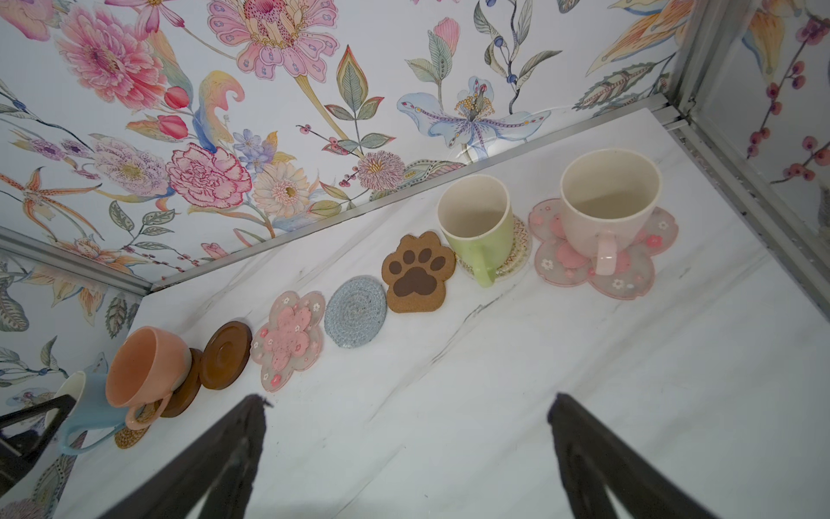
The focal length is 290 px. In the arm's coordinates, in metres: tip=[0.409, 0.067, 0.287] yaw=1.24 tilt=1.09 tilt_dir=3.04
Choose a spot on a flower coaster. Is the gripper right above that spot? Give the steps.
Flower coaster: pixel (651, 251)
Going straight down, the gripper lands at: (505, 434)
Error right in the image ~ 0.190 m
Error up in the image ~ 0.160 m
Image right, in the arm's axes = (cos(yaw), sin(yaw)) = (cos(1.24), sin(1.24)) = (0.325, 0.946)
Image up, in the arm's axes = (-sin(yaw), cos(yaw)) = (-0.946, 0.325)
Move = error right * image right + error up * image up = 0.190 * (0.325, 0.946) + 0.160 * (-0.946, 0.325) = (-0.090, 0.232) m
Goal = tip + move = (0.409, 0.067) + (-0.090, 0.232) = (0.319, 0.299) m
Distance to move = sqrt((-0.090)**2 + 0.232**2) = 0.249 m
Lined up (within 0.02 m)? 0.249 >= 0.02, so no
